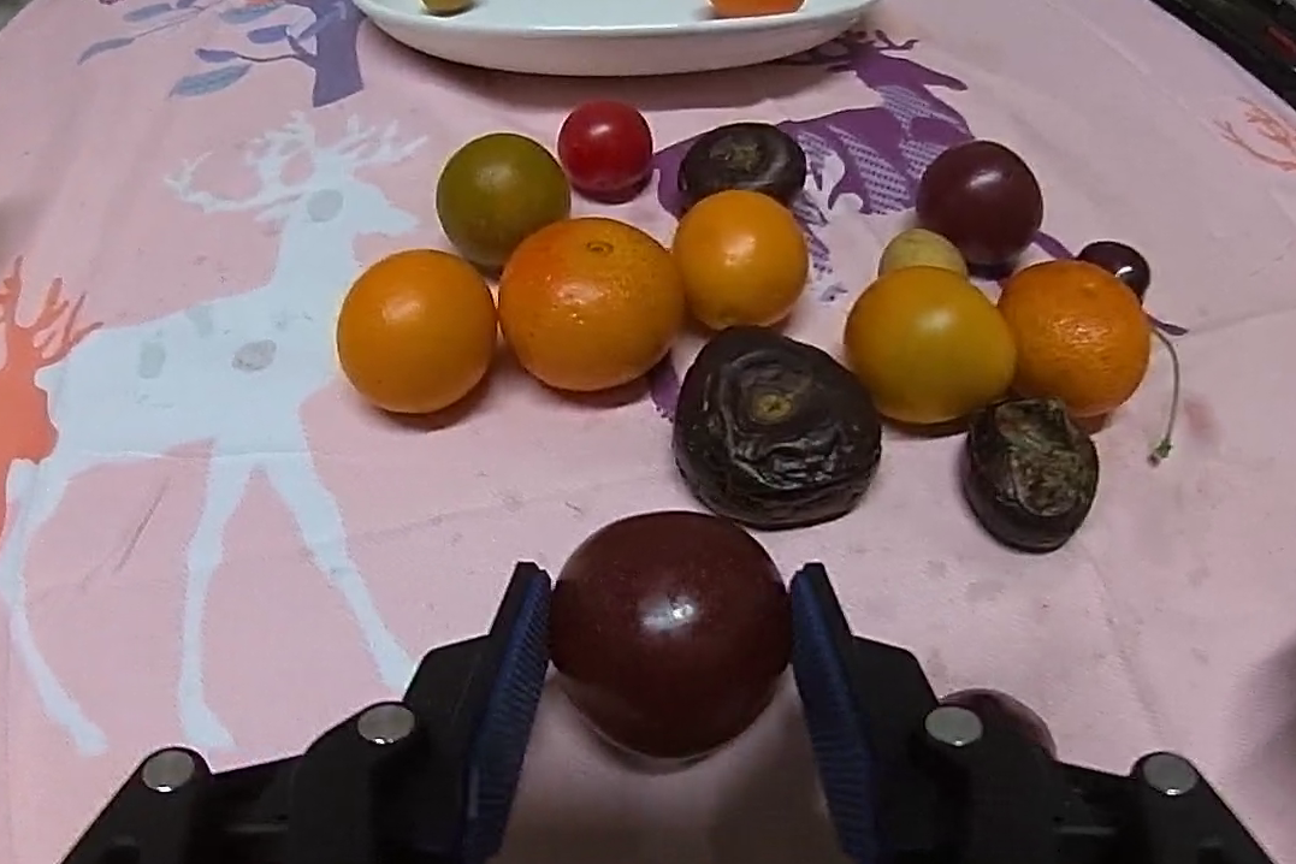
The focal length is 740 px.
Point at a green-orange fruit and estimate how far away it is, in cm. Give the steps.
Location: (501, 197)
Edge pixels: (446, 235), (550, 153)
Size in pixels = √((550 − 446)² + (235 − 153)²) = 132 px
True size ≈ 3.5 cm
Depth = focal length × true size ÷ size in pixels = 740 × 3.5 ÷ 132 = 19.6 cm
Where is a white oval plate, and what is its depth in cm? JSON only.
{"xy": [619, 28], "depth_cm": 22.3}
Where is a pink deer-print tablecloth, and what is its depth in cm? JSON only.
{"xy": [1279, 360], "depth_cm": 19.4}
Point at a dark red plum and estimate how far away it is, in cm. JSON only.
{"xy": [670, 637], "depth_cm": 10.7}
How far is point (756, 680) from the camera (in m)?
0.111
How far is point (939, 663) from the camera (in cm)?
13.6
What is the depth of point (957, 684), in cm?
13.3
